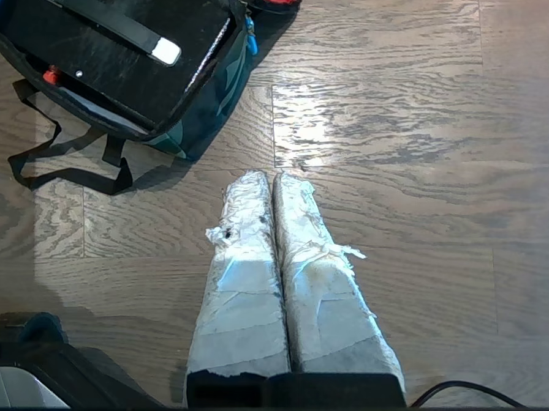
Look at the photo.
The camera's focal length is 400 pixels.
(1) Can you tell how far pixel [255, 50] is from the camera?
Solution: 0.520 m
(2) How far apart, point to point, are the bag near [204, 118] and the case near [111, 61]?
Solution: 0.134 m
(3) Let me know whether the case near [111, 61] is farther from the camera than 1 m. (yes/no)
Solution: no
